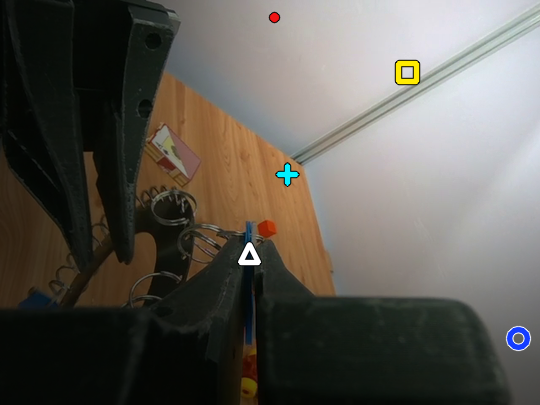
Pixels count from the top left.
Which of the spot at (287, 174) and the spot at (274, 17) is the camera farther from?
the spot at (287, 174)

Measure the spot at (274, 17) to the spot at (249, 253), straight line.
708 millimetres

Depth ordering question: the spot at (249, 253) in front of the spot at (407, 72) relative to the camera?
yes

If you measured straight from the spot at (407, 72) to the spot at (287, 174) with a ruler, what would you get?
384 millimetres

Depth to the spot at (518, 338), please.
626 millimetres

